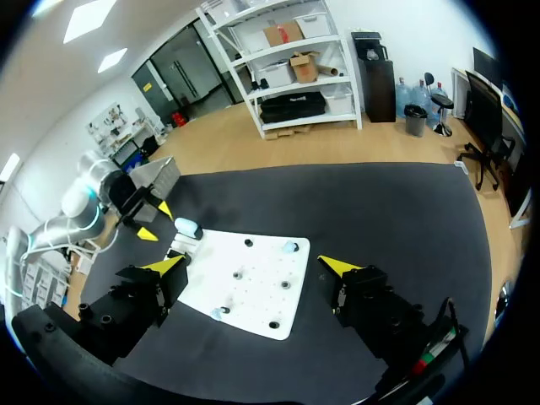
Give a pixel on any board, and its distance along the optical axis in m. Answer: (253, 286), 0.25 metres
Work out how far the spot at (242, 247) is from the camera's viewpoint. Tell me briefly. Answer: 0.31 metres, roughly.
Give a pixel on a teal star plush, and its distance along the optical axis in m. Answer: I can't answer that: there isn't a teal star plush in the photo.
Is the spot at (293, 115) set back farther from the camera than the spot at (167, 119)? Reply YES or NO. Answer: NO
